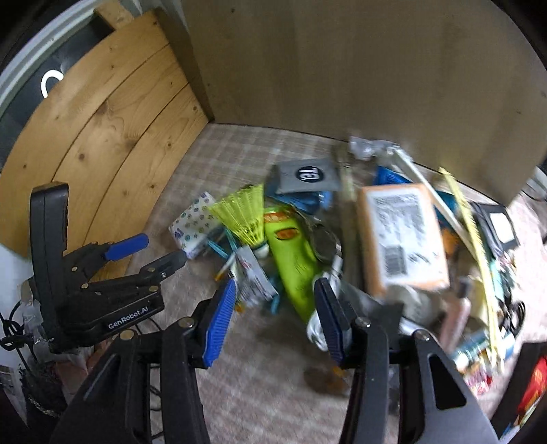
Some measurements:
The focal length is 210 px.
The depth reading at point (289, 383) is 0.178 m.
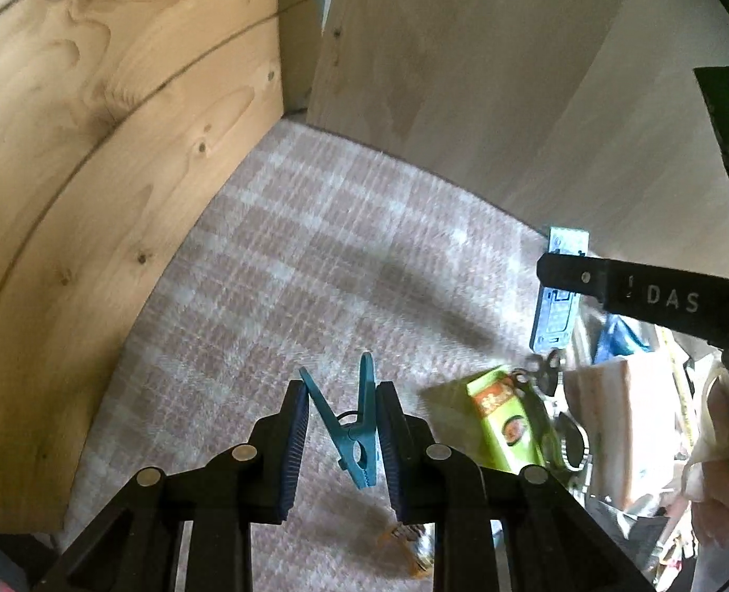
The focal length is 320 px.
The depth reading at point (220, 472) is 0.066 m.
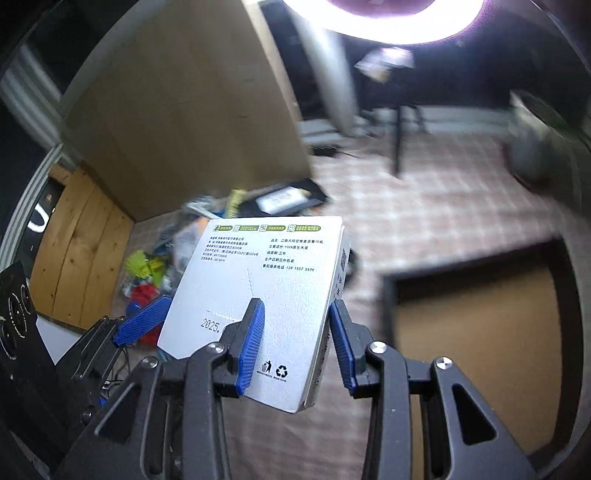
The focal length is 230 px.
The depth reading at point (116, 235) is 0.516 m.
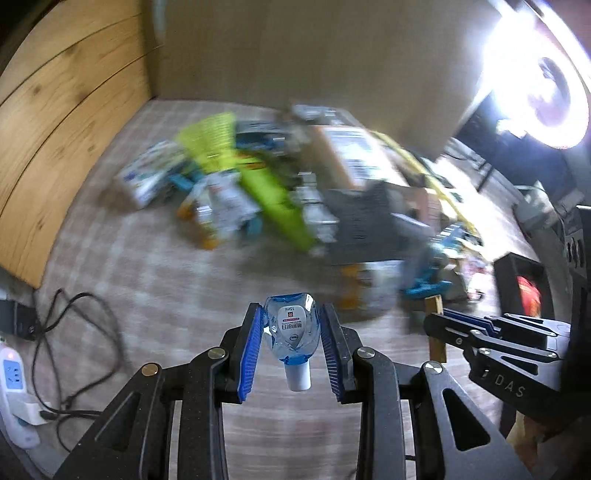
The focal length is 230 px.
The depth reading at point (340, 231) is 0.194 m.
